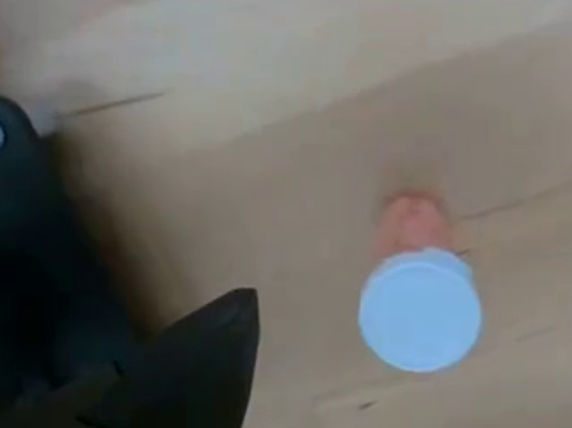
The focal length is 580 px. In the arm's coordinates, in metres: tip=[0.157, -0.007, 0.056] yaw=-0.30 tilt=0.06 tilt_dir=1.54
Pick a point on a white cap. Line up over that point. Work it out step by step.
White cap: pixel (421, 309)
Spot straight below the gripper: (411, 289)
Error right in the picture ≈ 0.002 m
Error up in the picture ≈ -0.004 m
Picture right, in the arm's axes = (cos(yaw), sin(yaw)) = (cos(-0.30), sin(-0.30)) = (0.955, -0.296)
Picture up, in the arm's axes = (-sin(yaw), cos(yaw)) = (0.296, 0.955)
Move = error right × picture right + error up × picture up = 0.002 × (0.955, -0.296) + (-0.004) × (0.296, 0.955) = (0.001, -0.004) m
Target = tip + move = (0.157, -0.007) + (0.001, -0.004) = (0.158, -0.011) m
Length of the move = √(0.001² + (-0.004)²) = 0.004 m
Lined up to begin with (within 0.02 m)? 0.004 < 0.02, so yes
